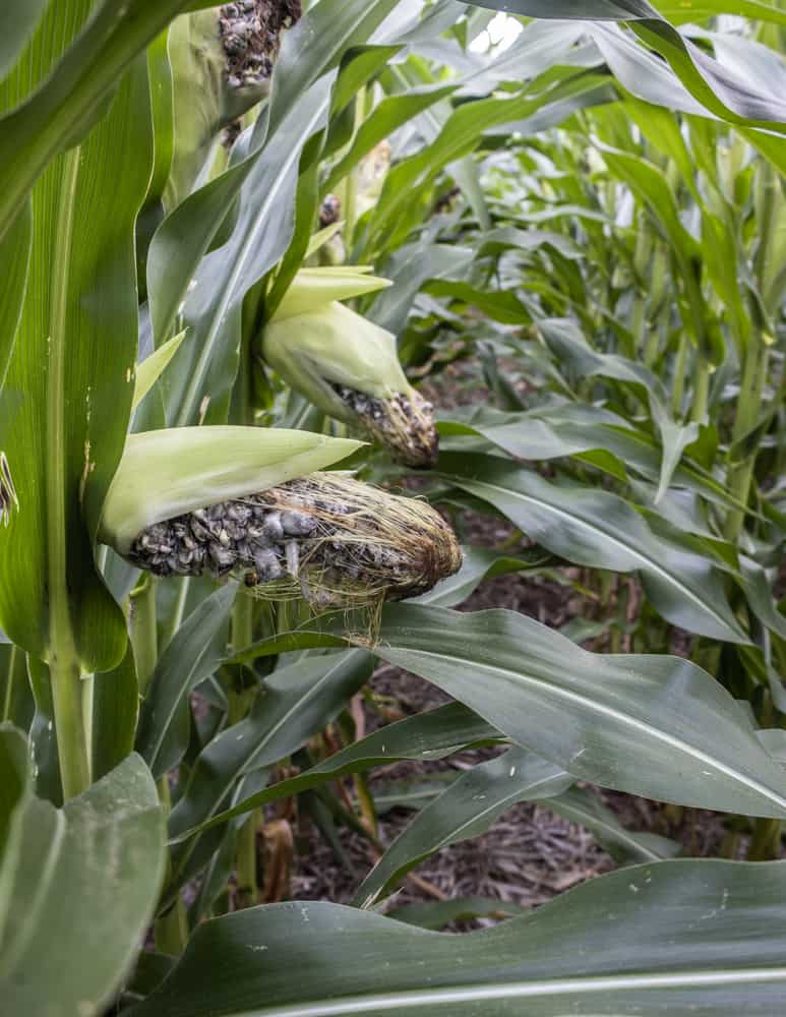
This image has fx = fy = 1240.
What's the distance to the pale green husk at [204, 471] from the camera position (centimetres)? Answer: 57.3 centimetres.
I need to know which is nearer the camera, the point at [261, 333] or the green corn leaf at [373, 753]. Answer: Pretty sure it's the green corn leaf at [373, 753].
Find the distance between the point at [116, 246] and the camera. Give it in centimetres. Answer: Somewhere near 57.6 centimetres.
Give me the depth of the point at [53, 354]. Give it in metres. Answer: It's roughly 0.572 metres from the lens.
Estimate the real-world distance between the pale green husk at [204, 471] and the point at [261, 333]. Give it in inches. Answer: Best guess: 11.1 inches.
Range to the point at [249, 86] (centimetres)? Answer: That's 76.9 centimetres.
